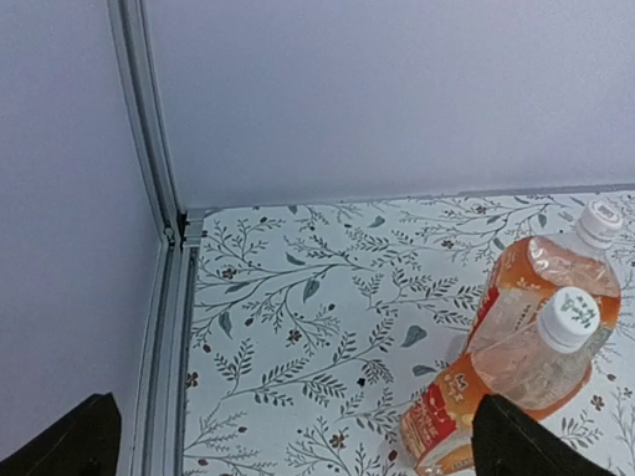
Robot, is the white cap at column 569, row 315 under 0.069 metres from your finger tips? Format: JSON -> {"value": false}
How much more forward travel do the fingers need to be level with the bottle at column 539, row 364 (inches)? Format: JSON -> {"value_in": 3.2}
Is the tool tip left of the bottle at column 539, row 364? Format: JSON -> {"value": true}
